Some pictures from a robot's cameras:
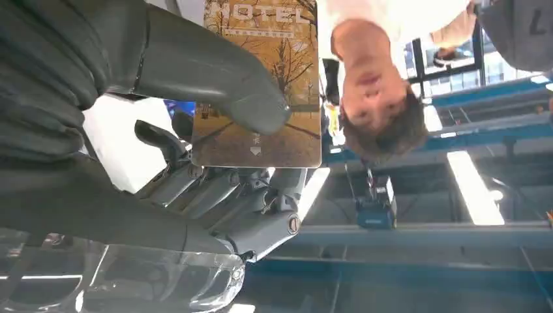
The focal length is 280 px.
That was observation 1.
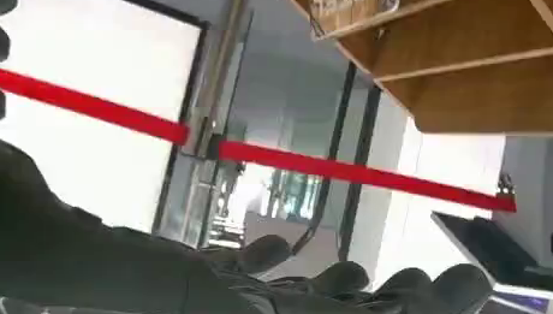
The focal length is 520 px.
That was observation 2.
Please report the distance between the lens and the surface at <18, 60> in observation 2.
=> 2.71 m
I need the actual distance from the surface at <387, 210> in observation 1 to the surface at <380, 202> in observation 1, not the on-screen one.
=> 0.07 m
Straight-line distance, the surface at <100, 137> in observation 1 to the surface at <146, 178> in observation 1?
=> 0.63 m
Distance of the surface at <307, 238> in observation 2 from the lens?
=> 1.46 m
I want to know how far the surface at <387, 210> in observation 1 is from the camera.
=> 2.00 m
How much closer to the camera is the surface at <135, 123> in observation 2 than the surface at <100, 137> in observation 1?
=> 1.79 m
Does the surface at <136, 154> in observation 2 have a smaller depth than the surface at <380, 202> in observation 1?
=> no
